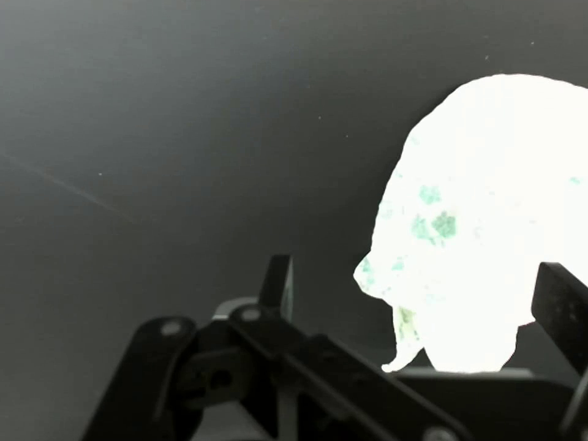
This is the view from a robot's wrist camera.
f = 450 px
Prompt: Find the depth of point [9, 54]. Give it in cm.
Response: Around 25.7 cm.

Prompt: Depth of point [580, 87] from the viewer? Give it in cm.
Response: I'd say 23.9 cm.

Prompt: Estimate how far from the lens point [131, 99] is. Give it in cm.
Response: That's 26.4 cm.

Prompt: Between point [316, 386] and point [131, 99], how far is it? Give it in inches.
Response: approx 8.9 in

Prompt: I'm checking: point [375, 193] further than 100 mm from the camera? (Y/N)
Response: Y

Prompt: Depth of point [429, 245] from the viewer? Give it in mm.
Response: Maybe 290 mm.

